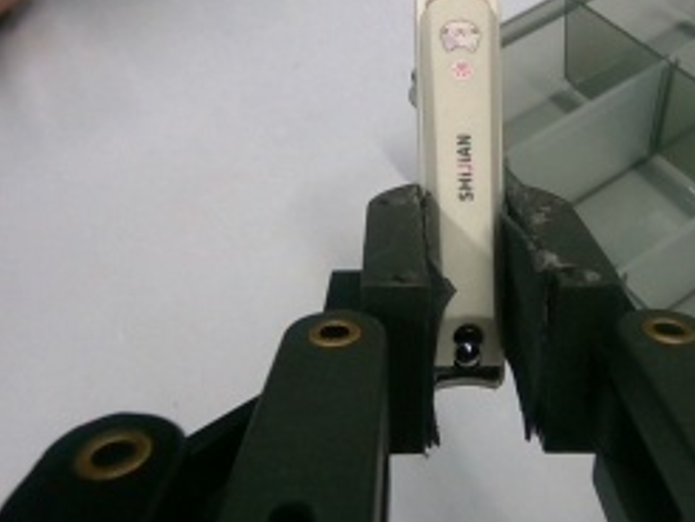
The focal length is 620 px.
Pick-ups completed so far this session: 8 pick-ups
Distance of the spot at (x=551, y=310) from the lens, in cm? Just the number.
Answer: 7.7
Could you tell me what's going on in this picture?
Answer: A black two-fingered gripper is holding a cream nail clipper over a pale surface, with a clear divided tray off to the right.
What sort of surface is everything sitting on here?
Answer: A plain whitish surface
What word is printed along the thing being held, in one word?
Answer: SHIJIAN
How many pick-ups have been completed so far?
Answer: 8 pick-ups
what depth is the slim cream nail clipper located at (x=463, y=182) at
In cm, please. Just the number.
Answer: 10.0
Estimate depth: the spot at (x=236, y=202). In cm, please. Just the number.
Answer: 24.2
